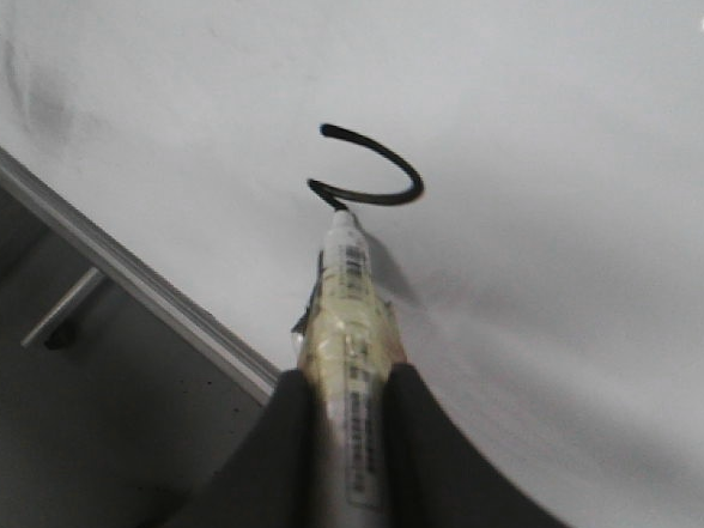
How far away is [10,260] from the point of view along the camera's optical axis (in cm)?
127.9

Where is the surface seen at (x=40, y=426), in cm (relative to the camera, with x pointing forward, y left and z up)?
(116.2, 61.0, -31.8)

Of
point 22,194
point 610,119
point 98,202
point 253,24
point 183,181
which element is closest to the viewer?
point 610,119

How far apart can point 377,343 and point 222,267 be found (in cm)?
12.0

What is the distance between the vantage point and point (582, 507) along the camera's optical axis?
0.177 meters

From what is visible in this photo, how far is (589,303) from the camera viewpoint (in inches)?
5.90

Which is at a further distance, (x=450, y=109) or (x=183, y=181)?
(x=183, y=181)

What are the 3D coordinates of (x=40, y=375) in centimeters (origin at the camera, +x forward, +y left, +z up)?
(120.1, 63.2, -22.5)

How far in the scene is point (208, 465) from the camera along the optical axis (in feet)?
3.553

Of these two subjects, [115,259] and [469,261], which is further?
[115,259]

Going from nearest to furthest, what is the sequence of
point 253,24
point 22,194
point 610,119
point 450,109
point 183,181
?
point 610,119 < point 450,109 < point 253,24 < point 183,181 < point 22,194

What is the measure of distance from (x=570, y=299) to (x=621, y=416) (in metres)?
0.035

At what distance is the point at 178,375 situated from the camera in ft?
3.795

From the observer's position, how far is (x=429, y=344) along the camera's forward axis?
0.610ft

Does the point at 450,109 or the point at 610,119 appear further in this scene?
the point at 450,109

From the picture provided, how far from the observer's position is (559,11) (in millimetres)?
128

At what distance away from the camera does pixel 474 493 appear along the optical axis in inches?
2.88

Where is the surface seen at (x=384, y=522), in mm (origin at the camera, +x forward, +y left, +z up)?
(90, -5, -39)

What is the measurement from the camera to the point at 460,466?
80mm

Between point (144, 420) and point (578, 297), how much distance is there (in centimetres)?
112.2

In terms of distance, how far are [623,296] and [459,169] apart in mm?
52

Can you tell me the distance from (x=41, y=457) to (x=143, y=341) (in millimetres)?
280

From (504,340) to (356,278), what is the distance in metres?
0.054
